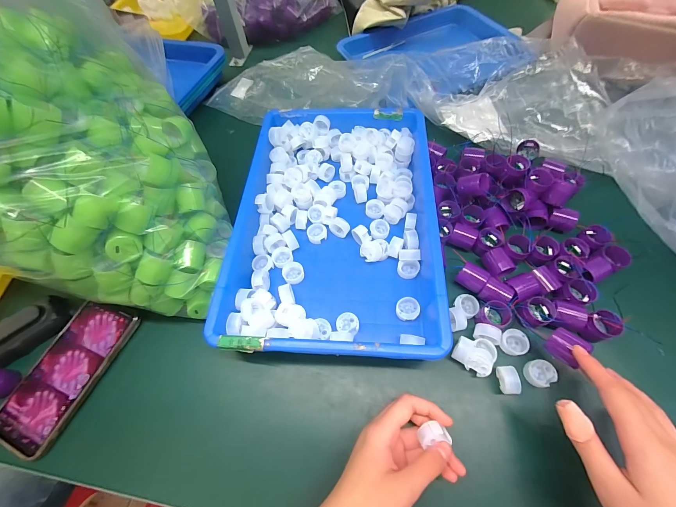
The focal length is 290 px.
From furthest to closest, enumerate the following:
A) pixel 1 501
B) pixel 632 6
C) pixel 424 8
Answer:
pixel 424 8 > pixel 632 6 > pixel 1 501

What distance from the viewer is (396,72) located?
42.4cm

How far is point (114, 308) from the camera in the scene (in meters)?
0.36

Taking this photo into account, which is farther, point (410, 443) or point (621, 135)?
point (621, 135)

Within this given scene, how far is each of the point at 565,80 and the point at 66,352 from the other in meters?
0.78

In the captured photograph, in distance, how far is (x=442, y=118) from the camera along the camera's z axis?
0.46 meters

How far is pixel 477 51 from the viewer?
19.61 inches

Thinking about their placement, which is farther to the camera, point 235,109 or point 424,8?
point 424,8

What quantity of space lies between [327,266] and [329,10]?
27.24 inches

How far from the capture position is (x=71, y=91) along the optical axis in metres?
0.27

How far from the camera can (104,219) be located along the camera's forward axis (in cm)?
26.4

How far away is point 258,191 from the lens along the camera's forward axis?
1.338 ft

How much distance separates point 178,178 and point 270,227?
0.12 m

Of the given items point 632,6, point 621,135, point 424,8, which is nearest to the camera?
point 621,135

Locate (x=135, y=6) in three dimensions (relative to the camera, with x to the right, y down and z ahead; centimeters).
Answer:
(-55.3, -67.6, 79.1)

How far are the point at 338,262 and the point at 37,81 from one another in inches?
13.02

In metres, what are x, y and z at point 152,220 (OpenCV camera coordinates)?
(-0.184, -0.032, 0.288)

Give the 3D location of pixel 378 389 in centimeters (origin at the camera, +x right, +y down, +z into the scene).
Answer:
(4.4, 14.7, 31.3)

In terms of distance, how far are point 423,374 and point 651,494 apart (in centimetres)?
17.2

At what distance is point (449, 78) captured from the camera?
1.589ft

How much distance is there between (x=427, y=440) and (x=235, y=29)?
0.78 m

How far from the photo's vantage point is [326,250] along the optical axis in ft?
1.30

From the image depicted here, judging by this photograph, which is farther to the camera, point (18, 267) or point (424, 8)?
point (424, 8)
